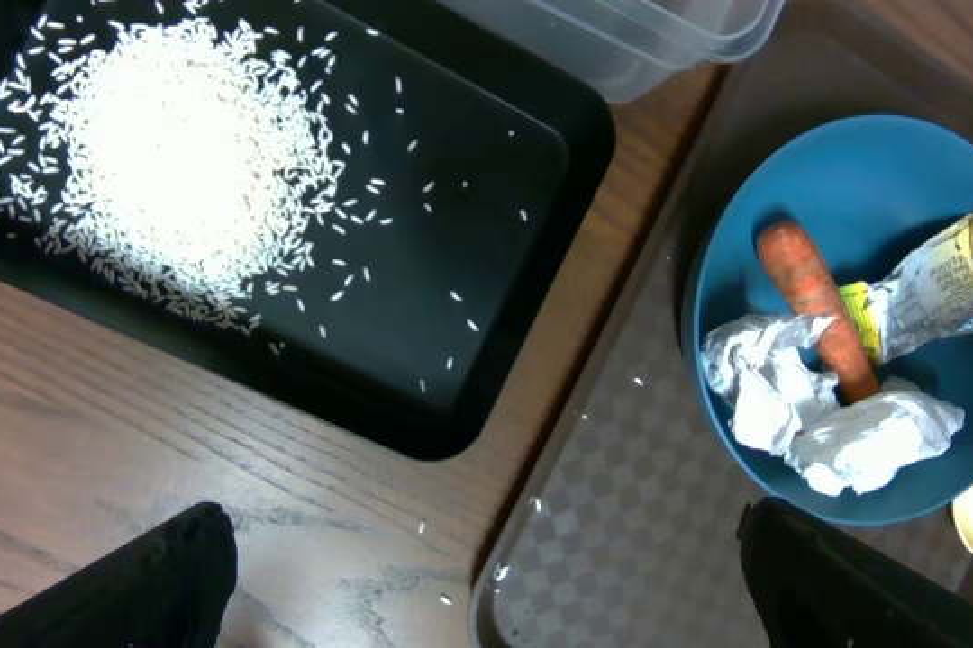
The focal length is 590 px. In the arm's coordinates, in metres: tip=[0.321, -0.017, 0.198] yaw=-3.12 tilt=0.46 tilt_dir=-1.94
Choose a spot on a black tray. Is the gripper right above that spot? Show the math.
Black tray: at (509, 125)
Where the gripper would land: (404, 378)
Offset right in the picture ≈ 0.052 m
Offset up in the picture ≈ 0.131 m
Picture right, in the arm's axes = (cos(yaw), sin(yaw)) = (cos(-3.12), sin(-3.12)) = (-1.000, -0.022)
Picture up, in the arm's axes = (-sin(yaw), cos(yaw)) = (0.022, -1.000)
Move = offset right × picture right + offset up × picture up = 0.052 × (-1.000, -0.022) + 0.131 × (0.022, -1.000) = (-0.049, -0.132) m
New position = tip + move = (0.321, -0.017) + (-0.049, -0.132) = (0.272, -0.149) m
Length of the move = √((-0.049)² + (-0.132)²) = 0.141 m
Lined up (within 0.02 m)? 0.141 ≥ 0.02, so no
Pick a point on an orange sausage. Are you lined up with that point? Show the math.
Orange sausage: at (790, 258)
Where the gripper would land: (404, 378)
Offset right in the picture ≈ 0.193 m
Offset up in the picture ≈ 0.064 m
Picture right, in the arm's axes = (cos(yaw), sin(yaw)) = (cos(-3.12), sin(-3.12)) = (-1.000, -0.022)
Picture up, in the arm's axes = (-sin(yaw), cos(yaw)) = (0.022, -1.000)
Move = offset right × picture right + offset up × picture up = 0.193 × (-1.000, -0.022) + 0.064 × (0.022, -1.000) = (-0.192, -0.068) m
New position = tip + move = (0.321, -0.017) + (-0.192, -0.068) = (0.129, -0.085) m
Length of the move = √((-0.192)² + (-0.068)²) = 0.204 m
Lined up (within 0.02 m)? 0.204 ≥ 0.02, so no
